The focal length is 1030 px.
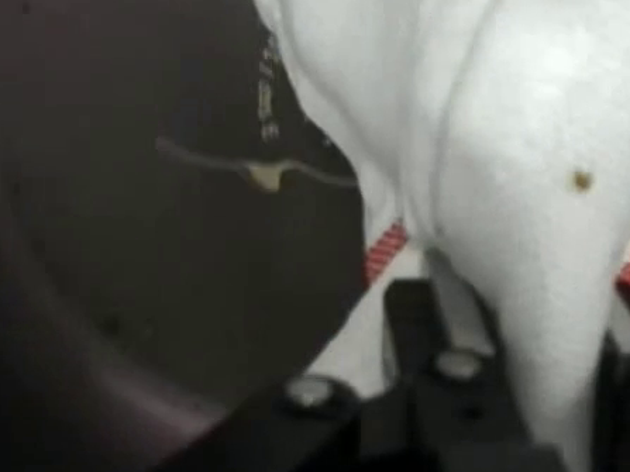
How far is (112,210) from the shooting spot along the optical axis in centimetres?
33.9

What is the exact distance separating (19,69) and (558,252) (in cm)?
23.0

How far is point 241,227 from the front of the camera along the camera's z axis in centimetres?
34.1

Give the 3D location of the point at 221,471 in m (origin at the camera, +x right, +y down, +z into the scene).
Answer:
(-0.010, 0.024, 0.108)

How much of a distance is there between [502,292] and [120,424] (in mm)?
224

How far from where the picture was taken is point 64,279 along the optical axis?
13.55 inches

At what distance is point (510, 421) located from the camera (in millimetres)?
120

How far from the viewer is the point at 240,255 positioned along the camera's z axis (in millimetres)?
344

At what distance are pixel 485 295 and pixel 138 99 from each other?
20.2cm

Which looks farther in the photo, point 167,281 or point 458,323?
point 167,281

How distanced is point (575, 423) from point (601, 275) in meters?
0.022

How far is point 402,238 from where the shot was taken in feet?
0.558

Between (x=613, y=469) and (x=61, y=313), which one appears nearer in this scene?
(x=613, y=469)

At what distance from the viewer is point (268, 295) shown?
0.348 meters

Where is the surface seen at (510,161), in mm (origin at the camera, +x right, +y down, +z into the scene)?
(27, -10, 141)

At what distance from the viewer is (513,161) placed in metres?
0.141

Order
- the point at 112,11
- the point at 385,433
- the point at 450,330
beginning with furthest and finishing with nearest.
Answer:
the point at 112,11, the point at 450,330, the point at 385,433

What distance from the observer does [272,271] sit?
1.133 feet

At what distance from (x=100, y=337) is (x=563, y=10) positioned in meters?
0.243

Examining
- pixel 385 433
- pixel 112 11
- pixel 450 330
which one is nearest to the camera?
pixel 385 433

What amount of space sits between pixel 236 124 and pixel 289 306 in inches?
2.53

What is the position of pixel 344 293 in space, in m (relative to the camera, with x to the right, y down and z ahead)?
(0.010, 0.019, 0.347)
